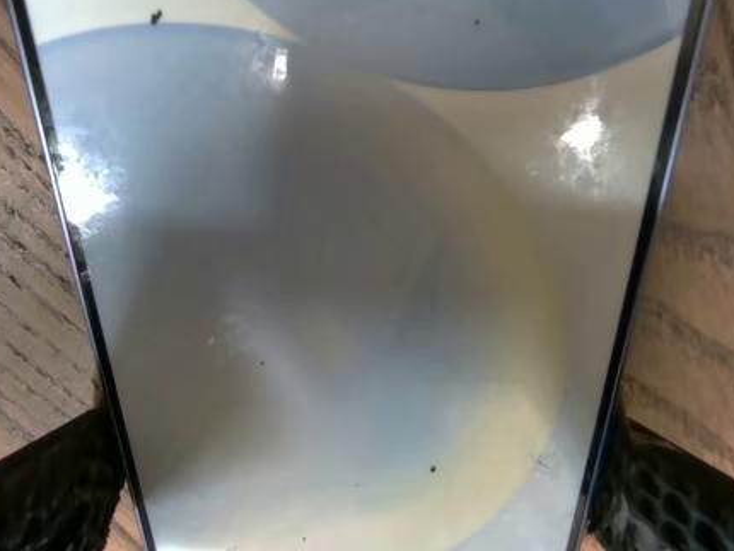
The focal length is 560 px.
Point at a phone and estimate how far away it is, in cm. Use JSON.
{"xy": [359, 118], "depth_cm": 6.3}
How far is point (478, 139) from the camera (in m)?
0.06
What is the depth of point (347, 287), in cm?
7.1
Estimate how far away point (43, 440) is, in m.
0.08
